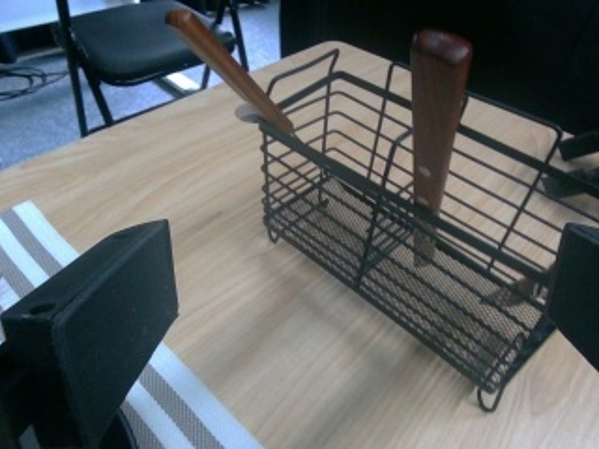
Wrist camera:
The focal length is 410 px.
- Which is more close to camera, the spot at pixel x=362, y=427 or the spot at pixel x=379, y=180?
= spot at pixel x=362, y=427
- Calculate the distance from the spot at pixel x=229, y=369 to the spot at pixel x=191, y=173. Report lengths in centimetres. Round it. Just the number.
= 21
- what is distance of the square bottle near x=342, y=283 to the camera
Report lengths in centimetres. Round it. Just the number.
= Not in this picture
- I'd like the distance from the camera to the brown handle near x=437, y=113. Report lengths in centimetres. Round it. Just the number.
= 13
